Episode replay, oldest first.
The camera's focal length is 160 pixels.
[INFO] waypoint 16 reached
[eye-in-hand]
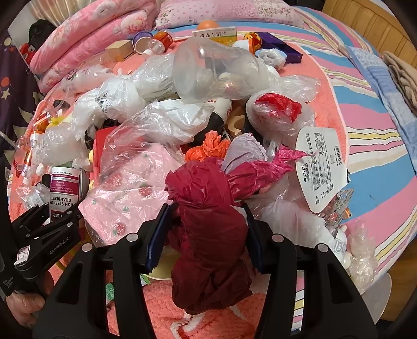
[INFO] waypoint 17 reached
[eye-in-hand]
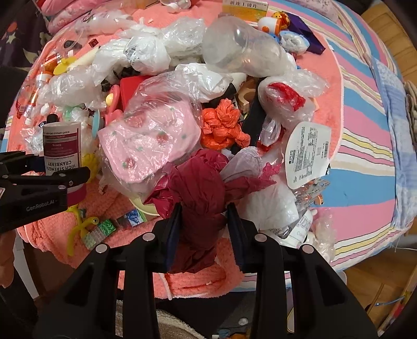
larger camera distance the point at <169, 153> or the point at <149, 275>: point at <169, 153>
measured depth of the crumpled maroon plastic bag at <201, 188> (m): 0.113
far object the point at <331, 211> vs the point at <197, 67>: point at <331, 211>
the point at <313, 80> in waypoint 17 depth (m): 0.147
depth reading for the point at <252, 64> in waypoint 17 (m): 0.140
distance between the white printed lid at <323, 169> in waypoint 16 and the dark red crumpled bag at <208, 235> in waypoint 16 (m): 0.116
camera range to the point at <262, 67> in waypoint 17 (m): 0.146
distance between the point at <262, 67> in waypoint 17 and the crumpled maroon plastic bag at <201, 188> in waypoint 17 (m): 0.147
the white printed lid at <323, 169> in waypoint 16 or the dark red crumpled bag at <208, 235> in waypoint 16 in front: dark red crumpled bag
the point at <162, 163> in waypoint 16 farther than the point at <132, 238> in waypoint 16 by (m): 0.070
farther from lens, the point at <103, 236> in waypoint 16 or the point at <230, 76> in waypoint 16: point at <230, 76> in waypoint 16
